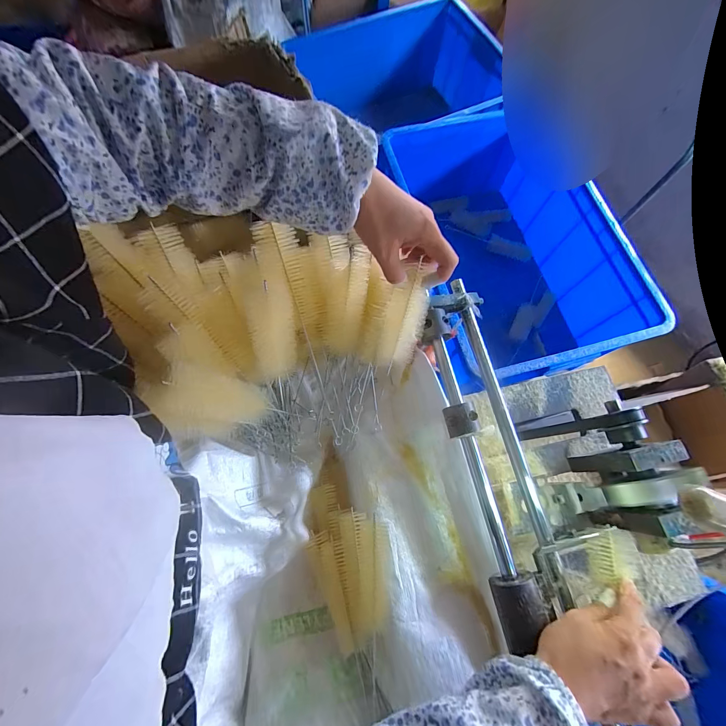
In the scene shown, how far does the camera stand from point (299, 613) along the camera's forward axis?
441mm

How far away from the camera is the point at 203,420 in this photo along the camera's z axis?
1.061 feet

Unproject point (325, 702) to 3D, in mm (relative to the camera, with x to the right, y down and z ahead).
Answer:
(-42, 382, 382)

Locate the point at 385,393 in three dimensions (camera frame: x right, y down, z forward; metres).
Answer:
(0.032, 0.043, 0.485)

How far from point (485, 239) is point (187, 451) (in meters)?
0.86

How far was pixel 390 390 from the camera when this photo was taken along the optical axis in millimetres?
484

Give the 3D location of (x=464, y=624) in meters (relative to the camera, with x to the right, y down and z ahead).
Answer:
(0.115, 0.298, 0.388)

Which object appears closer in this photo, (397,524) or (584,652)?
(584,652)

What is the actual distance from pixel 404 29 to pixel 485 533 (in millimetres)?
1299

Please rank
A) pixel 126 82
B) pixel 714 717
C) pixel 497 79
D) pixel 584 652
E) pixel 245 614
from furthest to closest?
pixel 497 79 → pixel 714 717 → pixel 245 614 → pixel 584 652 → pixel 126 82

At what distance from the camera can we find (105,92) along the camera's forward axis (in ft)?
0.74

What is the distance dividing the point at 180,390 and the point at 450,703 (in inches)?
13.23

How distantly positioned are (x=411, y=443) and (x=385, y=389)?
0.08m

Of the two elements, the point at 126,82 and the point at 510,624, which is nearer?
the point at 126,82

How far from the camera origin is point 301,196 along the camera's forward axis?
27.2 centimetres

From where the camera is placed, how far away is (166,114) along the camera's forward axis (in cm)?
23.7

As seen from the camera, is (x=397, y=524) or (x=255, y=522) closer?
(x=255, y=522)

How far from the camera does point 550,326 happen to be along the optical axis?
86.8 cm

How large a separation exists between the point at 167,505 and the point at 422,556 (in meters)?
0.31

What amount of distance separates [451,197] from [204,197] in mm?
873

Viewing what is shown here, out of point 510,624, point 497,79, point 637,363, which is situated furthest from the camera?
point 637,363

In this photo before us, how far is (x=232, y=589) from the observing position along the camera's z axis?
355 millimetres

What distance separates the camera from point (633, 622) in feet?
0.95
